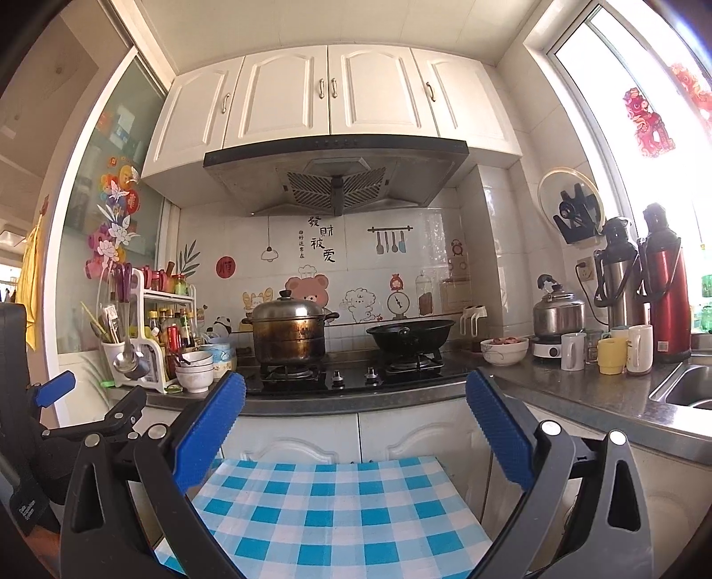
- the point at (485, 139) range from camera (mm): 921
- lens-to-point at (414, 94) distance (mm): 916
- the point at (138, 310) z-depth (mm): 648
